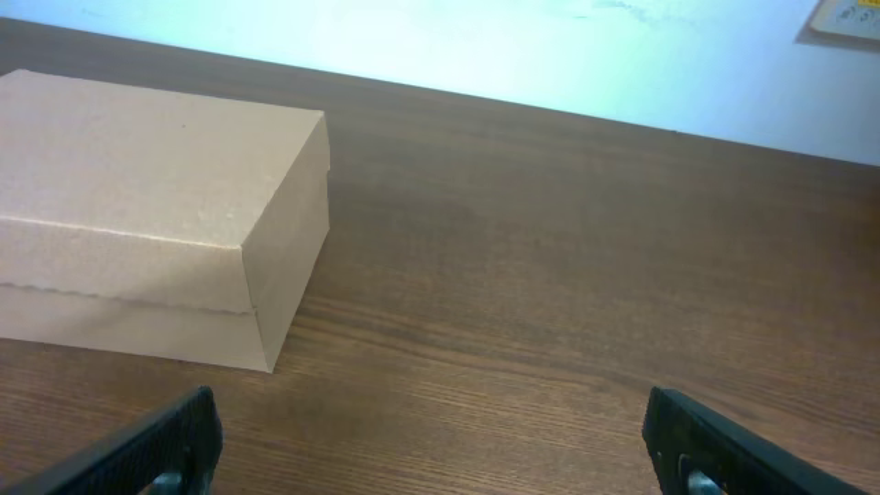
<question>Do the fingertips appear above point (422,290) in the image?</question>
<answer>no</answer>
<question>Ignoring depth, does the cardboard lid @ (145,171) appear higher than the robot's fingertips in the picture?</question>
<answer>yes</answer>
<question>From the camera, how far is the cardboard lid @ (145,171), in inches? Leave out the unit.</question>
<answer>8.7</answer>
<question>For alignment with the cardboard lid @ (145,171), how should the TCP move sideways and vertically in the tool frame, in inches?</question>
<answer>5.8 left and 0.5 up</answer>
